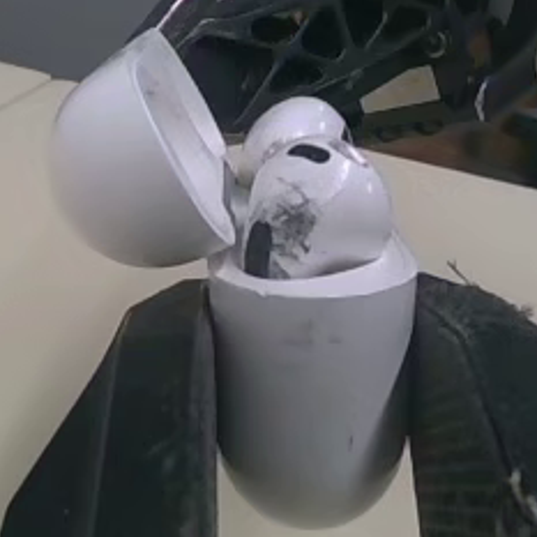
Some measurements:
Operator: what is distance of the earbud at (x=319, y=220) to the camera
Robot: 8.1 centimetres.
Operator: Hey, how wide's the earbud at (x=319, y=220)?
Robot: 1.3 centimetres.
